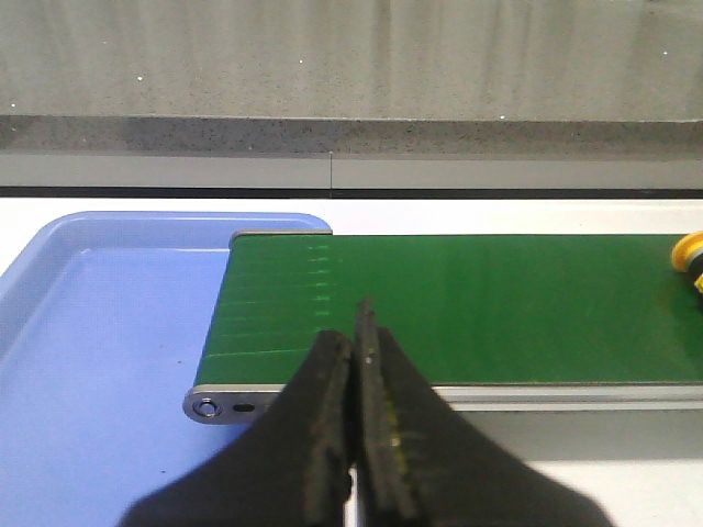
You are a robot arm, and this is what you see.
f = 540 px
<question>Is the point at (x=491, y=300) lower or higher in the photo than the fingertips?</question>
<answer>higher</answer>
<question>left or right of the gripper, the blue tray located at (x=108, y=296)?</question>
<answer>left</answer>
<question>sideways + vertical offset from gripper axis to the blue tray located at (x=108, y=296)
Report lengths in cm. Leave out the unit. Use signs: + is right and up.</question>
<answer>(-19.8, -12.9)</answer>
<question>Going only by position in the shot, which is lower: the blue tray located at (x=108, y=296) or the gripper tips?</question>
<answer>the gripper tips</answer>
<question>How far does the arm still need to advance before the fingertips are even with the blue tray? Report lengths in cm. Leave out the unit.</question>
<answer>31.3</answer>
